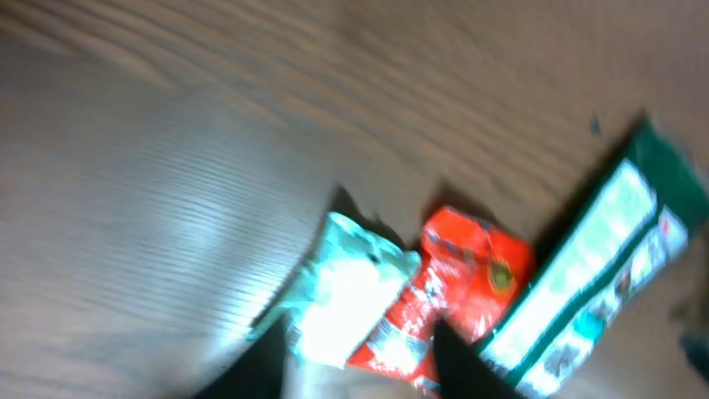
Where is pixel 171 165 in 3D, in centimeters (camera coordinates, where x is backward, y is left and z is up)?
(-25.1, 13.1, 2.4)

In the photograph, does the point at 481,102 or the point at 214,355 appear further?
the point at 214,355

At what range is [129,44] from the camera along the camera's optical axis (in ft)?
0.736

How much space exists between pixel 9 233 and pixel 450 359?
1.037 feet

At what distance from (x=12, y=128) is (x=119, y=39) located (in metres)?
0.090

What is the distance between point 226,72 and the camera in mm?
238

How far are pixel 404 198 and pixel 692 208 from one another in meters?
0.273

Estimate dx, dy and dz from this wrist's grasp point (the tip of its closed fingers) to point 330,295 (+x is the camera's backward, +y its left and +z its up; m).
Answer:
(-0.177, 0.019, -0.039)

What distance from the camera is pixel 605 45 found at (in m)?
0.274

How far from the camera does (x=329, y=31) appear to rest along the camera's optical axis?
240mm

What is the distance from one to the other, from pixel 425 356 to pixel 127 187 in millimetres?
249

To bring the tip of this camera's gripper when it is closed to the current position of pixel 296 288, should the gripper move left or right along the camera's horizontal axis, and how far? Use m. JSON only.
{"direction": "left", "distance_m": 0.046}

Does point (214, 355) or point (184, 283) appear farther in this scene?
point (214, 355)

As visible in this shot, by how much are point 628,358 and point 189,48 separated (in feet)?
1.669

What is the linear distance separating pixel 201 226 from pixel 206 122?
77 mm

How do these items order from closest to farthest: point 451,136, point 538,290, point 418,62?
1. point 418,62
2. point 451,136
3. point 538,290

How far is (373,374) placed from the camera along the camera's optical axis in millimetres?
335

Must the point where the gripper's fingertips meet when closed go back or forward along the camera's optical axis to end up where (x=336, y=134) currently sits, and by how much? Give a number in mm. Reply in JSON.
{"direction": "forward", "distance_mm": 167}

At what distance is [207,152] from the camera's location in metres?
0.252

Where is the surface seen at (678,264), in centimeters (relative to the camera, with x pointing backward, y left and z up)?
(-35.5, -32.0, -6.5)

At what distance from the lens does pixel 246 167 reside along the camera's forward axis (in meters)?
0.259

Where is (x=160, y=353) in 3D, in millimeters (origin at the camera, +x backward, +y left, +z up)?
(-295, 163, -127)

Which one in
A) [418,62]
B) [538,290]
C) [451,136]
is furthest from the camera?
[538,290]

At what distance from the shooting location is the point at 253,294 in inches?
11.45

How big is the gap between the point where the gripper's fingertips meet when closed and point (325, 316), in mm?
194

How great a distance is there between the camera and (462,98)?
0.881ft

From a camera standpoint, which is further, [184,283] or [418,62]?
[184,283]
